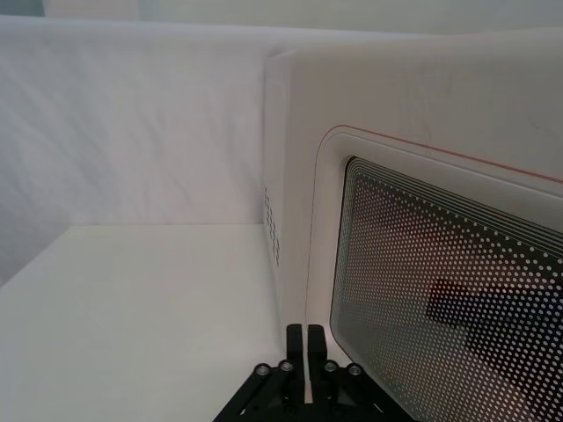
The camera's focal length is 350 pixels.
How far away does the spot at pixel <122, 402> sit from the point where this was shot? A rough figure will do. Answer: 269 mm
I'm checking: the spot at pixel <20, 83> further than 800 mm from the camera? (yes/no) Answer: no
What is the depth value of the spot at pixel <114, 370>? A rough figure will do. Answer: 295 mm
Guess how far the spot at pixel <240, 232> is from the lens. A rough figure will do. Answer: 552 mm
